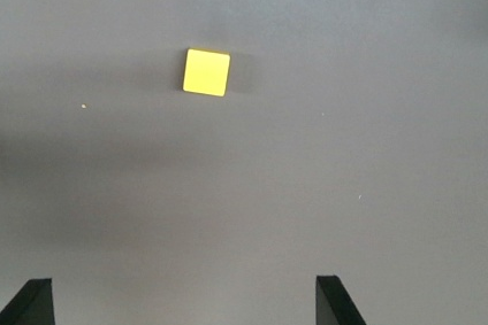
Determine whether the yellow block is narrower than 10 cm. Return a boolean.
true

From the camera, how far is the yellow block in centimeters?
52.0

